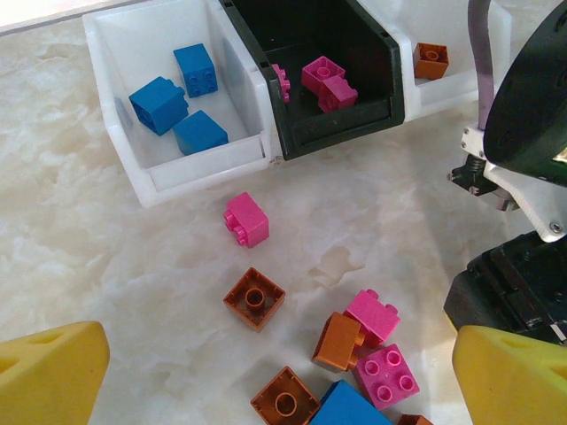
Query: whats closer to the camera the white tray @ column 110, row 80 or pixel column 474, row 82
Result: white tray @ column 110, row 80
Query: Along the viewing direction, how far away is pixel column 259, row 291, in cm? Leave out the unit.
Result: 24.7
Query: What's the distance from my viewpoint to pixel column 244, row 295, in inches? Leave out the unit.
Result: 10.0
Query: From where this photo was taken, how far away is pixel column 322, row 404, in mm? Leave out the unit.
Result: 209
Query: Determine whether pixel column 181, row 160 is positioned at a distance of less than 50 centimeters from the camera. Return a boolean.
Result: True
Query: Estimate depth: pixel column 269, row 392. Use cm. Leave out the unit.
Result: 21.6
